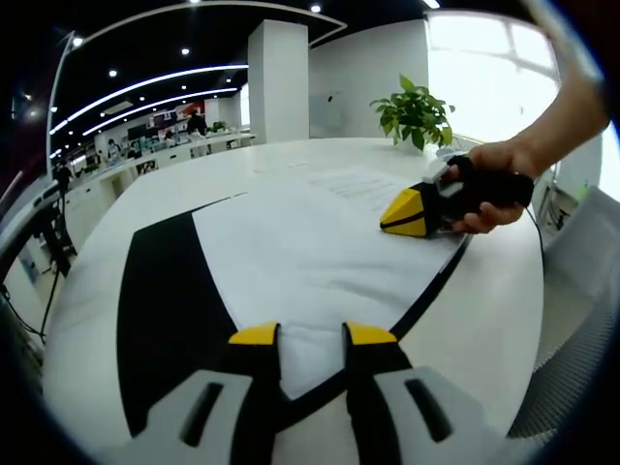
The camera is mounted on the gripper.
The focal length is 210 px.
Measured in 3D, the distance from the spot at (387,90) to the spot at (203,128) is 3.56 m.
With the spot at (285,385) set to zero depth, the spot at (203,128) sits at 3.35 m.
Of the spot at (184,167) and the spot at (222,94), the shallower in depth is the spot at (184,167).
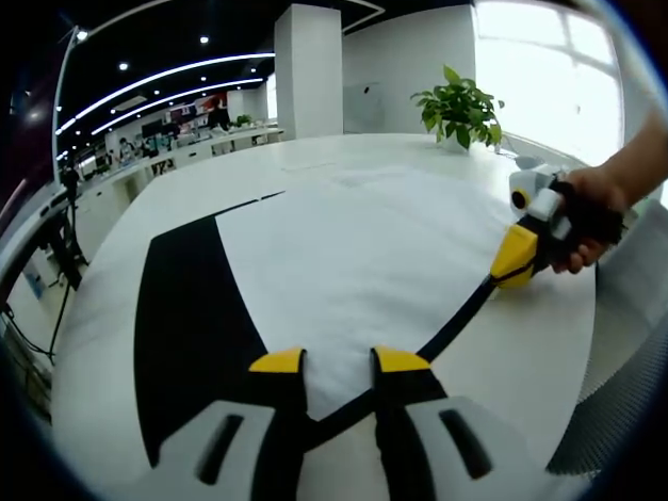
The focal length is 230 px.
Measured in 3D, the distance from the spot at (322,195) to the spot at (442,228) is 0.17 m.
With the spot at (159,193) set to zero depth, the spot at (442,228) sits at -0.25 m.
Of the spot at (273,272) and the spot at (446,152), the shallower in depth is the spot at (273,272).
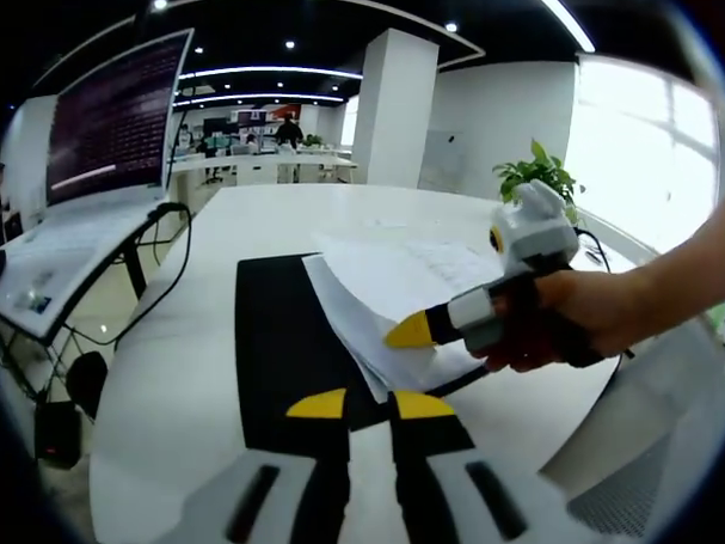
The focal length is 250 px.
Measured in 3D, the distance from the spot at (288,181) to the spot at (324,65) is 2.69 m.
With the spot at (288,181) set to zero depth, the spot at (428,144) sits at -0.85 m.
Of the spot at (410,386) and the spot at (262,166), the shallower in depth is the spot at (410,386).
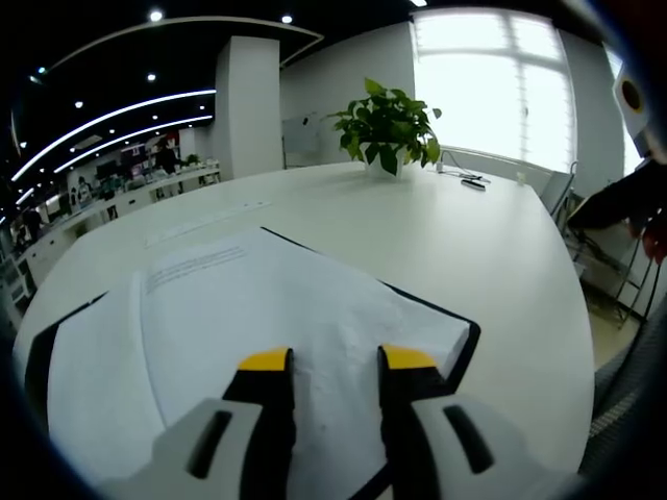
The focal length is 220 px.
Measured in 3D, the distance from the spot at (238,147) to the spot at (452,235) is 2.73 m.
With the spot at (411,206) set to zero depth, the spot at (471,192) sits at 0.18 m.
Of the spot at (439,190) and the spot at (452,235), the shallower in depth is the spot at (452,235).
